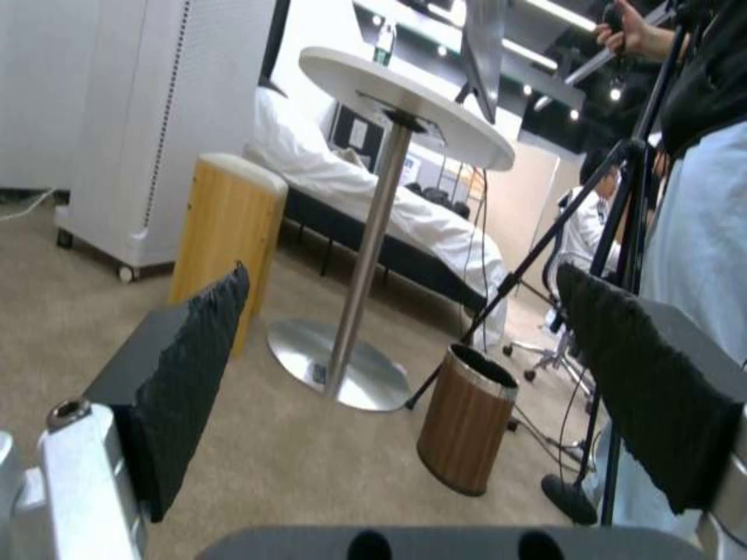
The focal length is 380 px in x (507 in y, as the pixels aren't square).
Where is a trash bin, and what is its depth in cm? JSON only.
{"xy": [475, 391], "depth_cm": 96.7}
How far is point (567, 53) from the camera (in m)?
6.34
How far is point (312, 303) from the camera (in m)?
1.84
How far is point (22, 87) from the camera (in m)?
1.31
